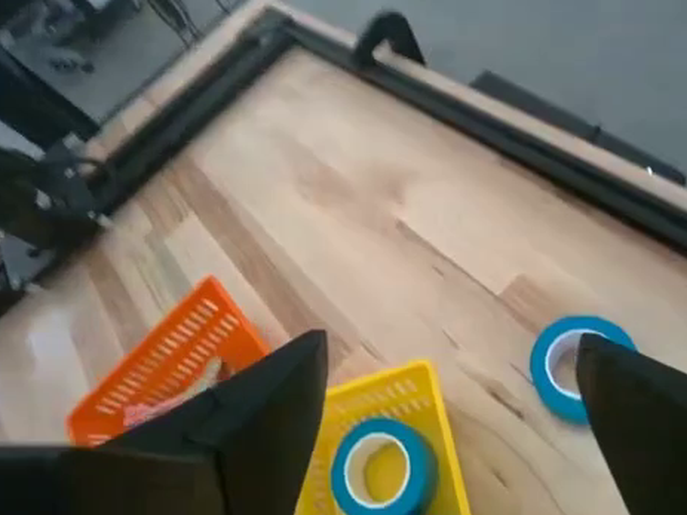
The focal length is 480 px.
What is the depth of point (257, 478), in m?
0.069
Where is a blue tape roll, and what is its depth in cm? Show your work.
Position in the image: (376, 432)
Opposite edges: (331, 472), (436, 472)
Apparent span = 436 - 331 = 105 px
Physical span ≈ 6.5 cm
Depth = focal length * physical span / apparent span = 480 * 6.5 / 105 = 29.7 cm
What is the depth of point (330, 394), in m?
0.286
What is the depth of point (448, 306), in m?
0.351
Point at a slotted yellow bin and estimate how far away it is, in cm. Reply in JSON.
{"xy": [396, 394], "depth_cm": 29.5}
